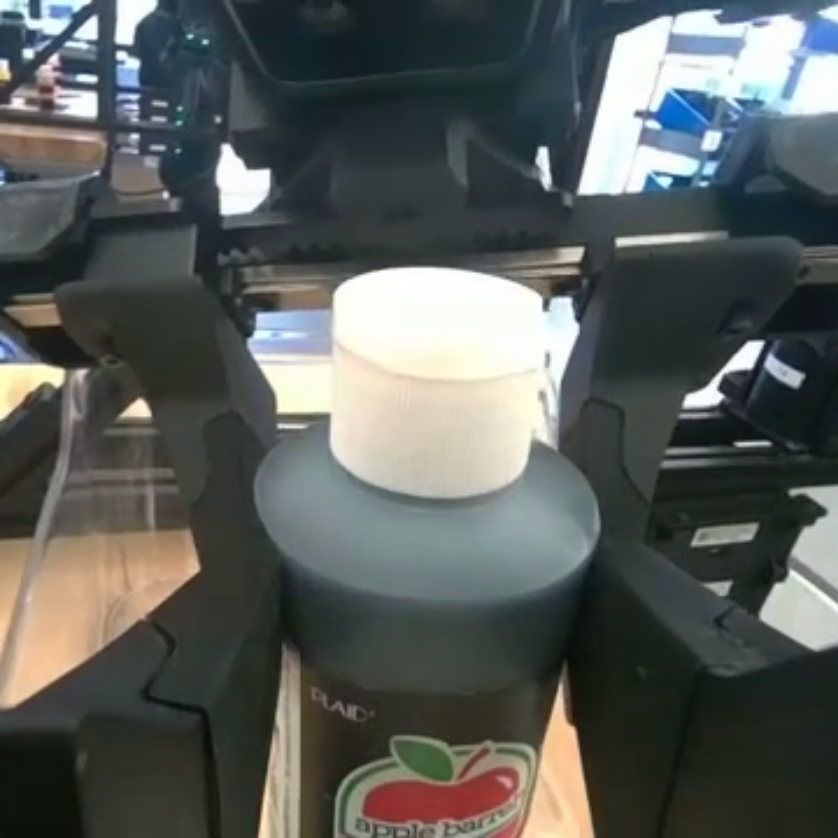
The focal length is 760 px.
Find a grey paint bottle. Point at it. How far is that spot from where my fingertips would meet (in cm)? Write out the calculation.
Where the fingertips would meet: at (393, 558), depth ≈ 11.0 cm
Grey paint bottle: at (429, 515), depth ≈ 8.5 cm
Forward = object depth − fingertip depth = 8.5 − 11.0 = -2.5 cm
Right of the fingertips ≈ 0.2 cm
Down from the fingertips ≈ -0.9 cm
Straight-line distance = √(forward² + right² + down²) = √((-2.5)² + 0.2² + (-0.9)²) = 2.7 cm
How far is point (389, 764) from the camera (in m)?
0.089
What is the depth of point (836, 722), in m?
0.045
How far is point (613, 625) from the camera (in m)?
0.074
